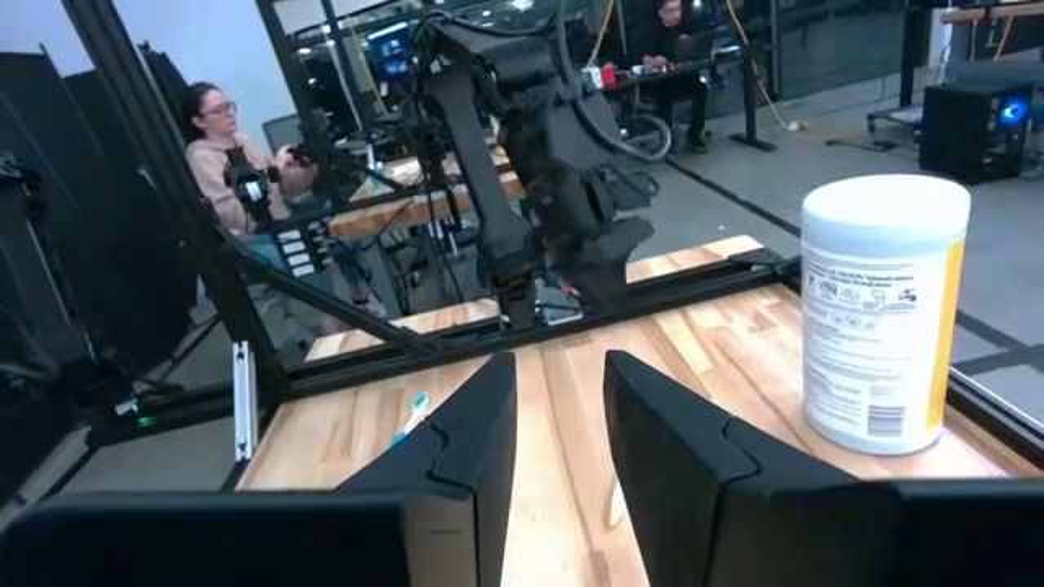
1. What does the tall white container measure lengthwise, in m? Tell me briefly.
It comes to about 0.230 m.
